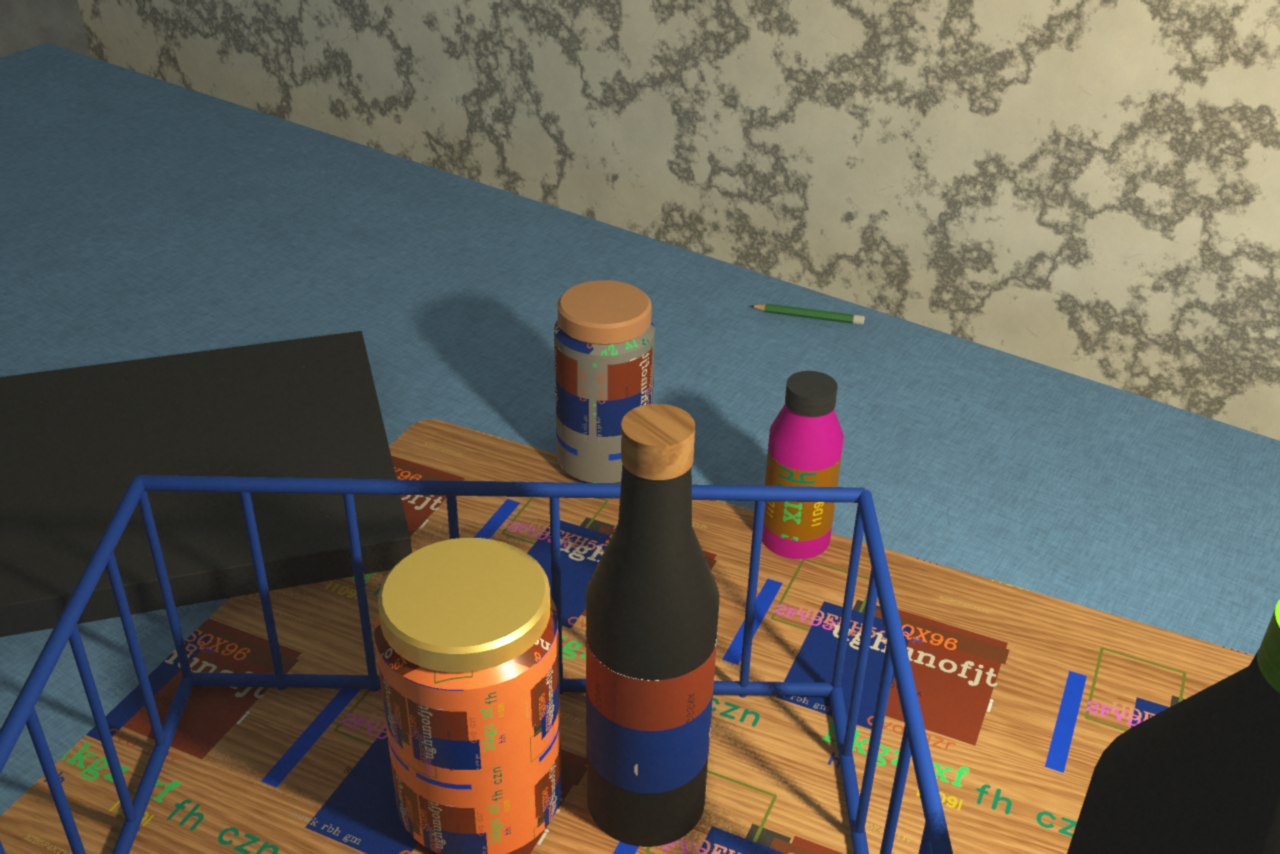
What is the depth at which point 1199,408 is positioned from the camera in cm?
102.7

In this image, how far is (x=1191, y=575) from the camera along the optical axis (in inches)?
32.19

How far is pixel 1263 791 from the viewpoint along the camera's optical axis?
0.337 m

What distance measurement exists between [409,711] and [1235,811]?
1.154 ft

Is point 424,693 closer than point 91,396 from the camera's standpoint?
Yes

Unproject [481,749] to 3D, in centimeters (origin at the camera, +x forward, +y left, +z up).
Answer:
(58.7, 7.1, -14.4)

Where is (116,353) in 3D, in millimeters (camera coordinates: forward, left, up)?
(1004, 398, 56)

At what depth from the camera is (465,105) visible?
4.309 ft

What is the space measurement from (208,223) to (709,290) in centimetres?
45.9

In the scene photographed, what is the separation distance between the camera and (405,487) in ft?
2.109

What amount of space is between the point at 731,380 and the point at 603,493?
0.363m

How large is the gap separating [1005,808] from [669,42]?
726 mm

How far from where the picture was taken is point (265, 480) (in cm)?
64.3

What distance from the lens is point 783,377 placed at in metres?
0.994

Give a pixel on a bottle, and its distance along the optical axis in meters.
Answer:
(803,463), 0.781 meters

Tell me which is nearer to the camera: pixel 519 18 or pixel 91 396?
pixel 91 396

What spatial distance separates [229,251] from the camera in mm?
1142

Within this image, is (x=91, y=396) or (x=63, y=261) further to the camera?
(x=63, y=261)
